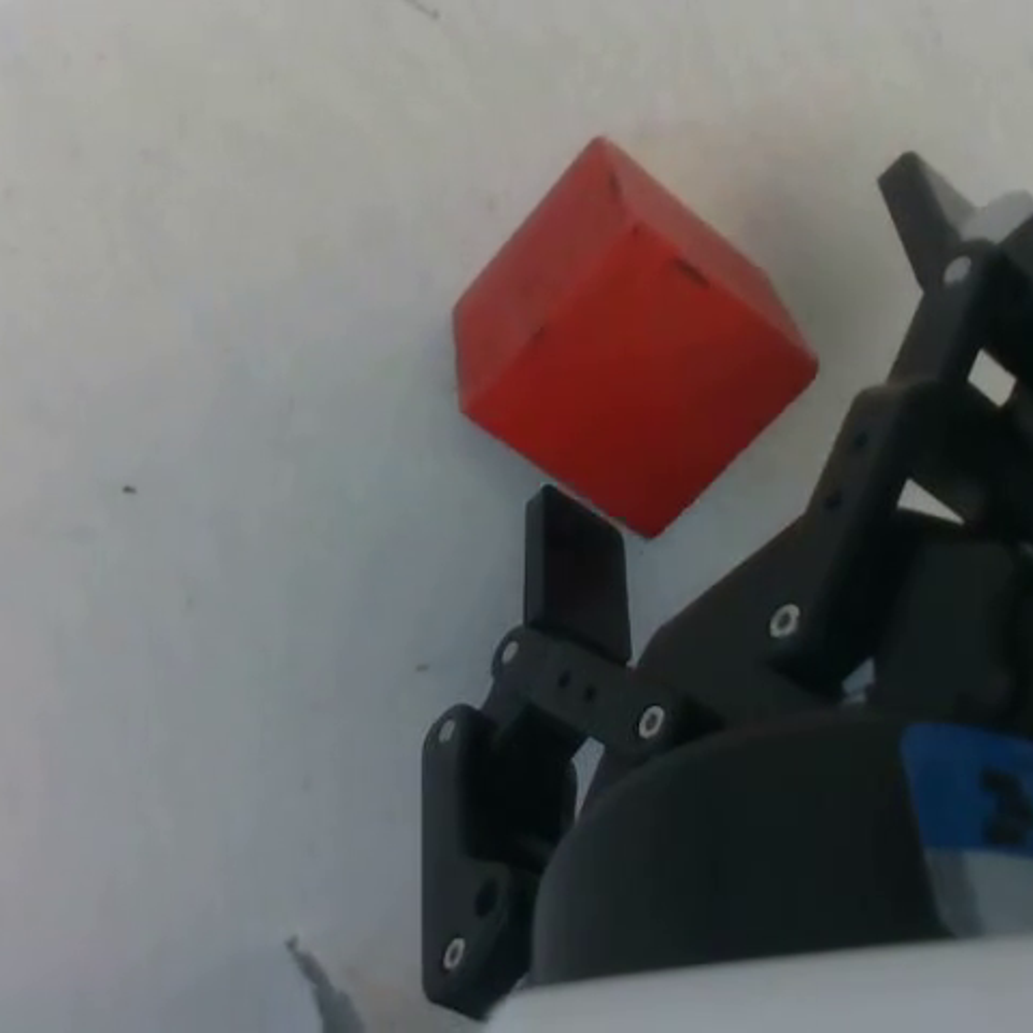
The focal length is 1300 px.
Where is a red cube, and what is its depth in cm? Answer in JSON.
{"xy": [629, 354], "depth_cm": 23.8}
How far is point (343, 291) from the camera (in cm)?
27.6
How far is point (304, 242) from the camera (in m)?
0.27
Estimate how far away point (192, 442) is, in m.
0.29
